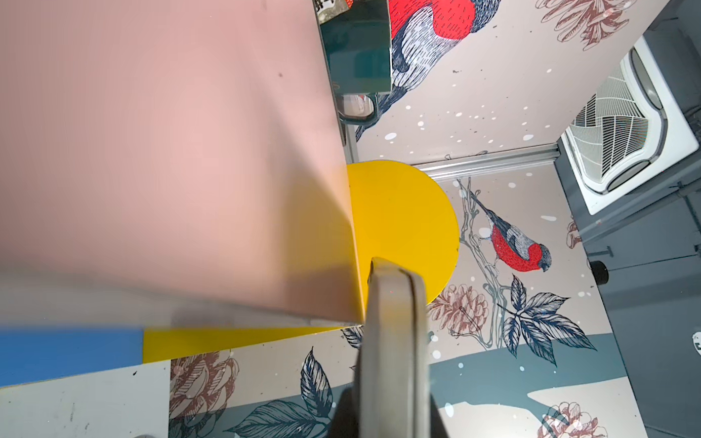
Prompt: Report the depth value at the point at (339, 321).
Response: 14 cm

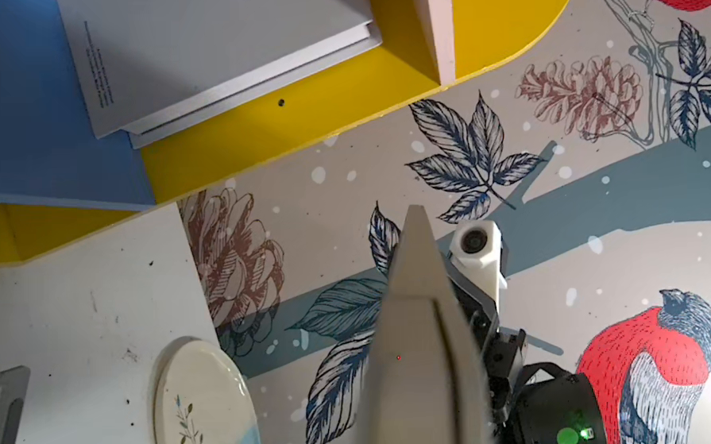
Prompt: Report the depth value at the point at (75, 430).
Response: 49 cm

